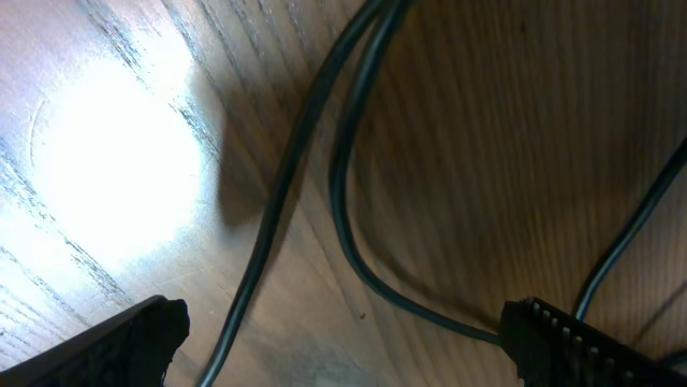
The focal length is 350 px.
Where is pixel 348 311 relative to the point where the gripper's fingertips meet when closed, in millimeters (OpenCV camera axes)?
(2, 14, 47)

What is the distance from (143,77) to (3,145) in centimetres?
4.4

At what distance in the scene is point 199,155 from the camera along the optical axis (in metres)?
0.103

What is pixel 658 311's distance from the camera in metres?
0.167

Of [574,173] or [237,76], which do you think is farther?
[574,173]

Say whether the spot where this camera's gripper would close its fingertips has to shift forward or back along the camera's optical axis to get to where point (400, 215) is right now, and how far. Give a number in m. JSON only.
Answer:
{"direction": "forward", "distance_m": 0.027}

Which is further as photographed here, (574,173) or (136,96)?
(574,173)

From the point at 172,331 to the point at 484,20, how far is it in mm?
122

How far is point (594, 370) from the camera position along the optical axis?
67 millimetres

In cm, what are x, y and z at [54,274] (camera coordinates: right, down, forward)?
(-9.9, 2.7, 11.7)

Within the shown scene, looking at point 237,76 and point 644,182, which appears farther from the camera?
point 644,182

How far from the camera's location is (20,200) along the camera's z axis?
0.338ft

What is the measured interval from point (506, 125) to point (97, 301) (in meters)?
0.154

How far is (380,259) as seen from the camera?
0.130 m

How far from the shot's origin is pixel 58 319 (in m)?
0.127

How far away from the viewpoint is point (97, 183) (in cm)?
10.3

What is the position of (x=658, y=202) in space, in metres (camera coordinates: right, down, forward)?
(0.120, 0.003, 0.133)

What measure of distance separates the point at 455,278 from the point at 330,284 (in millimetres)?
51

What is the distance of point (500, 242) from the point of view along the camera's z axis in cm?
13.3

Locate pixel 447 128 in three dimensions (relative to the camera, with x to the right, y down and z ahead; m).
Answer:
(0.031, -0.020, 0.108)

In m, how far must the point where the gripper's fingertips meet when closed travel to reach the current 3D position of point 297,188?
0.042

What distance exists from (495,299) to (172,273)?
0.129 m

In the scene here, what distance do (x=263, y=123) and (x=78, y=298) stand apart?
9.5 centimetres

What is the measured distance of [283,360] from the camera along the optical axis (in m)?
0.152

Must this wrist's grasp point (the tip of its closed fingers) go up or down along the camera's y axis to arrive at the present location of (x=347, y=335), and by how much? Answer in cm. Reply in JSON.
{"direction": "down", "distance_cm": 2.7}
